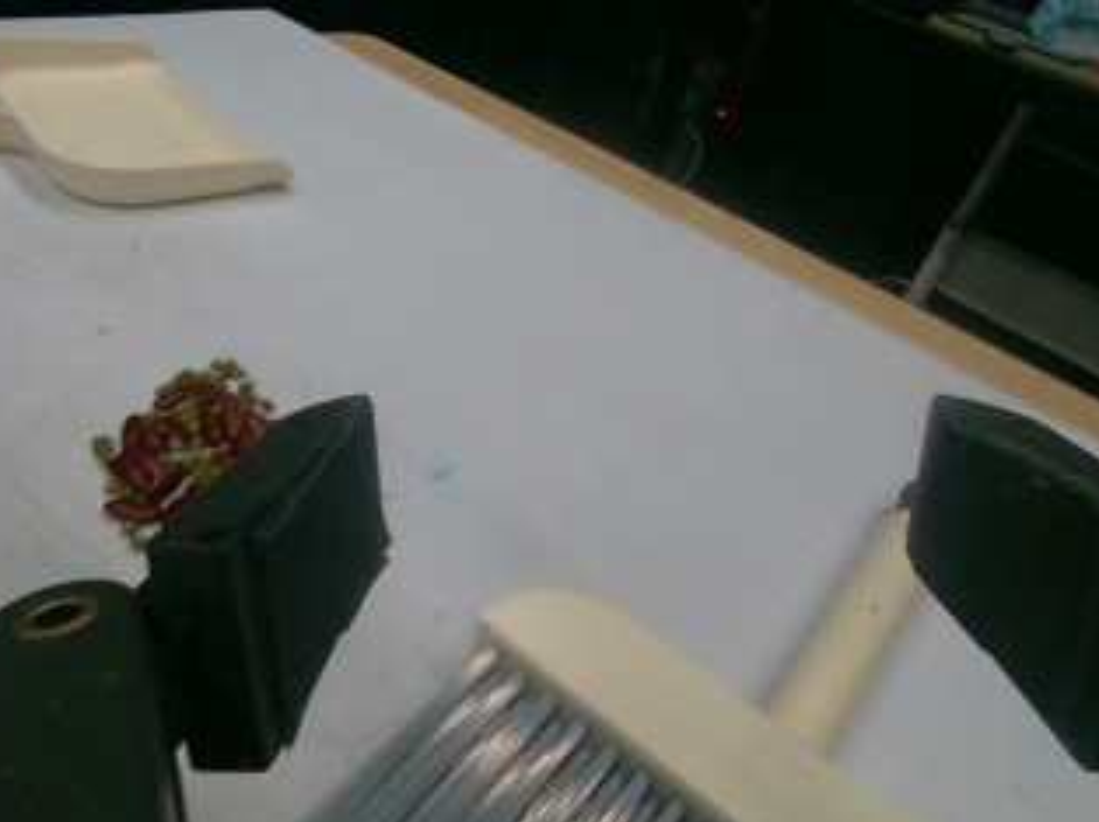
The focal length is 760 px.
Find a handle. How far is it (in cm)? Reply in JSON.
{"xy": [817, 694], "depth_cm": 22.6}
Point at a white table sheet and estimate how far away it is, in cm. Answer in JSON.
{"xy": [652, 414], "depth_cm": 31.7}
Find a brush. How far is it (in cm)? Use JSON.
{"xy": [586, 739], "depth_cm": 18.5}
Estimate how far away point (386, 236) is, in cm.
37.8
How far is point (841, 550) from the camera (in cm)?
28.1
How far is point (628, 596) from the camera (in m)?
0.24
